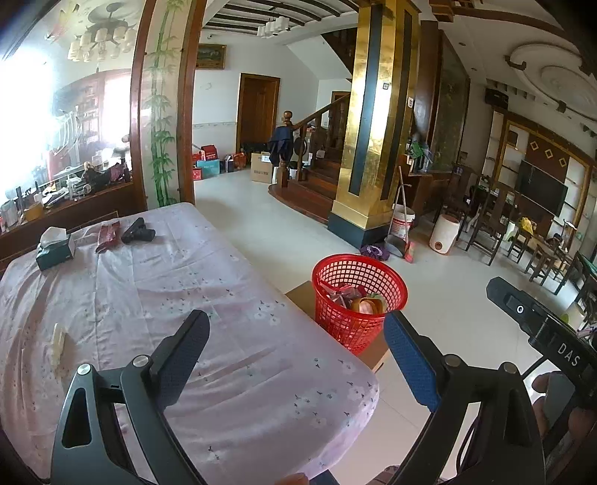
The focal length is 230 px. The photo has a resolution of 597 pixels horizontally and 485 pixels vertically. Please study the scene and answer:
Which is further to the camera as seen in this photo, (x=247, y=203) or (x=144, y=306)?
(x=247, y=203)

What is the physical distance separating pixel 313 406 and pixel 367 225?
1.95 m

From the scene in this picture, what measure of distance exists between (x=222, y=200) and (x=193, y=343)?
3.06 meters

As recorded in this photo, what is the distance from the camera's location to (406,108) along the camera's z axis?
5.232 ft

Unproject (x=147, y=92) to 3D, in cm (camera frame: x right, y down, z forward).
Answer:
(-70.9, -73.7, 71.9)

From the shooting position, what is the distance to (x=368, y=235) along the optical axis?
2.11m

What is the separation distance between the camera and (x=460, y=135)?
10.649ft

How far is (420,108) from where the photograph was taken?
214.7 cm

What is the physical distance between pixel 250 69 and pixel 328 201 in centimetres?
357.6

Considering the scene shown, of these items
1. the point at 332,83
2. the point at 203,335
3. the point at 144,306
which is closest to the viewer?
the point at 203,335

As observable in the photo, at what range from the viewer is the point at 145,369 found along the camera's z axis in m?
0.06

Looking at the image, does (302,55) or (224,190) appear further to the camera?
(302,55)

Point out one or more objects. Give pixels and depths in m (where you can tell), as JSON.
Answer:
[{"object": "pale scrap", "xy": [59, 341]}, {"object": "tissue box", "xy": [55, 249]}, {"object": "table", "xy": [231, 373], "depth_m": 0.288}, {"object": "dark red wrapper", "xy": [108, 235], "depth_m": 0.533}]

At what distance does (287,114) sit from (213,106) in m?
1.97

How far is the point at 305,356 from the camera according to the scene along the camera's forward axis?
321mm

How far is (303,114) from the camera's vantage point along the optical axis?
4.96 meters

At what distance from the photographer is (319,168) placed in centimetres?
320.0

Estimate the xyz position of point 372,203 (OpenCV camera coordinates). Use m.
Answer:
(0.672, -0.402, 1.943)
